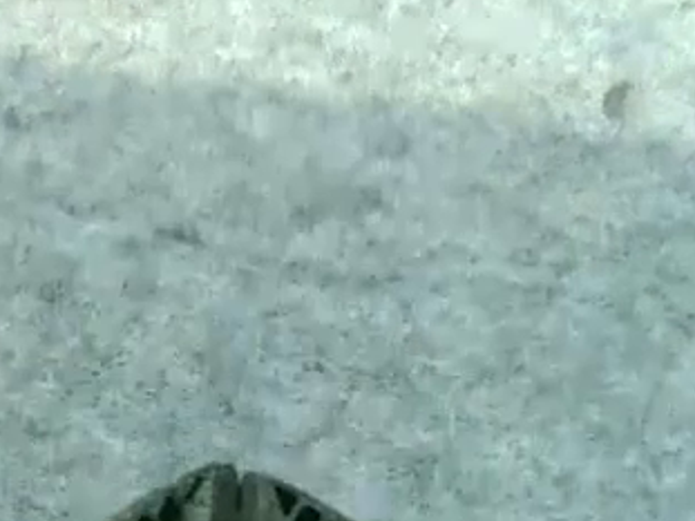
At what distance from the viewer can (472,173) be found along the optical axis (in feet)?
0.705

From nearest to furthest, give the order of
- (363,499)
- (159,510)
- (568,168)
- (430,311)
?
(159,510), (363,499), (430,311), (568,168)

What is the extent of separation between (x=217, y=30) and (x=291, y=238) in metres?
0.062

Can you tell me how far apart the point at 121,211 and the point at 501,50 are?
0.312ft

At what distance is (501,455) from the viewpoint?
179 mm

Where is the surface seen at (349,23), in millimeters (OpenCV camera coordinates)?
(0, -55, 239)

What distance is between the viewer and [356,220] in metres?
0.207

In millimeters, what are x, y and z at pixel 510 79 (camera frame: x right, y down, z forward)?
(37, -41, 231)

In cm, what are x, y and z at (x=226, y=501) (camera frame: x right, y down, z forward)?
(-1.4, 2.9, 11.8)

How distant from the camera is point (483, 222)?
0.208 metres

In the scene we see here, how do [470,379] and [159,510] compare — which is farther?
[470,379]

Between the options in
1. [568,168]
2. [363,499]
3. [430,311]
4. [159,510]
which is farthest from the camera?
[568,168]

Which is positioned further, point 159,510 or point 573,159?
point 573,159

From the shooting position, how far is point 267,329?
19.1 cm

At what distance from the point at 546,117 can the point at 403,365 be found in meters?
0.071

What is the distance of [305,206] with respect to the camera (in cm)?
20.8

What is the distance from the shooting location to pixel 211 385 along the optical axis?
18.4 centimetres

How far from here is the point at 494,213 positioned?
8.23 inches

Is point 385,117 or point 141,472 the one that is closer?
point 141,472

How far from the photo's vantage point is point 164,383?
0.184 metres

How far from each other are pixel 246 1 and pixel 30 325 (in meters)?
0.098

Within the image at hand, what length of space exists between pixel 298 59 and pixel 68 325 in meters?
0.083

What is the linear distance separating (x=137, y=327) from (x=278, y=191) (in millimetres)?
42
